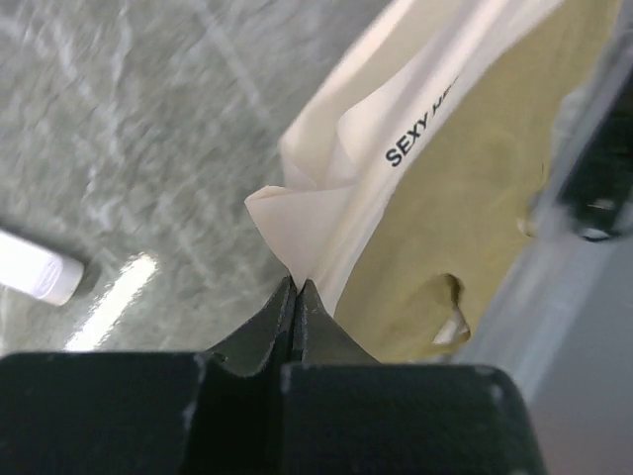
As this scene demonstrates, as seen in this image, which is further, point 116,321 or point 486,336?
point 486,336

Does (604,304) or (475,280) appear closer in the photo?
(475,280)

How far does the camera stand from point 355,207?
0.479 ft

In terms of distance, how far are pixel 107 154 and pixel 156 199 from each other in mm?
46

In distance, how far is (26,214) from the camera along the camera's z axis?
0.262 m

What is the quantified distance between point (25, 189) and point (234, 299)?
16.2cm

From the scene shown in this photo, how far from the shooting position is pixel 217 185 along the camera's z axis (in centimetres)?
29.4

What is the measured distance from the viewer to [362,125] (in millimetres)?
160

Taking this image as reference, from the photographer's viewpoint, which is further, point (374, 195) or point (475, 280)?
point (475, 280)

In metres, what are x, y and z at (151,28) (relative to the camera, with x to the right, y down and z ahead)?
(-0.123, -0.159, 0.288)

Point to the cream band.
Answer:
(377, 149)

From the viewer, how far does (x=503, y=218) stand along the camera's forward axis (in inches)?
13.28

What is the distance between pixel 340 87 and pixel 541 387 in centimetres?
34.6

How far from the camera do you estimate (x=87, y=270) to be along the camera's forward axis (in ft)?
0.885

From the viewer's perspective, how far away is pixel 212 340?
0.289 metres

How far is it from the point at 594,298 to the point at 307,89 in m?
0.342

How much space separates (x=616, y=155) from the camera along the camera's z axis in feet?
1.252

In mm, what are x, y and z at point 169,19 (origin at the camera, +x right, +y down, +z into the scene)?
(-110, -168, 291)
